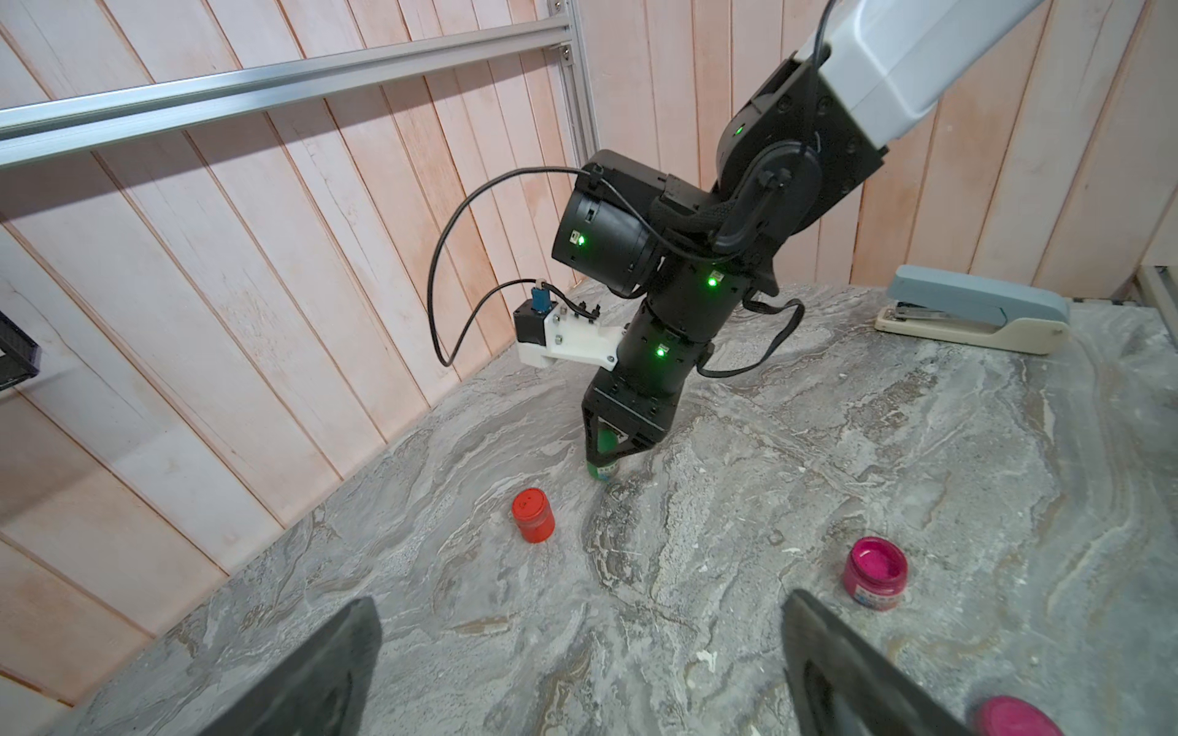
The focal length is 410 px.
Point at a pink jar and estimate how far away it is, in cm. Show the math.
Position in the image: (873, 571)
Opposite edges: (865, 605), (886, 540)
Apparent size = √((886 − 865)² + (605 − 540)²) = 68 px
Real size ≈ 4.3 cm
Depth = focal length × real size ÷ apparent size = 410 × 4.3 ÷ 68 = 25.9 cm
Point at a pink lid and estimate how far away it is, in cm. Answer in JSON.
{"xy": [1004, 706], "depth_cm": 21.9}
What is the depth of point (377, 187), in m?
0.50
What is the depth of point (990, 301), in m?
0.40
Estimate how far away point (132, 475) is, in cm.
38.0
